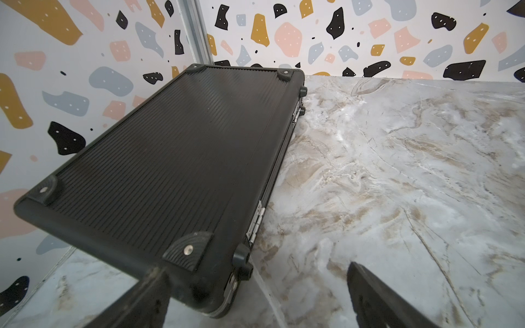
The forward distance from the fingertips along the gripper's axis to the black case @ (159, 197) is 2.6 inches.
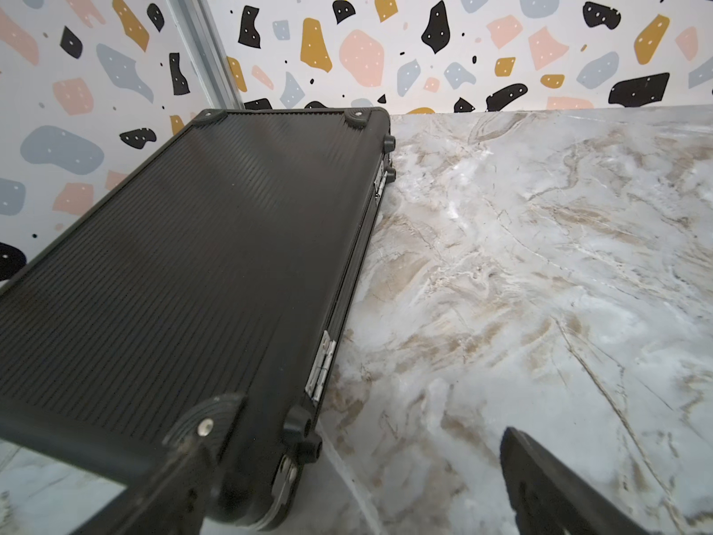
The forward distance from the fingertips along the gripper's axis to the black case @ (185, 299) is 3.1 inches.
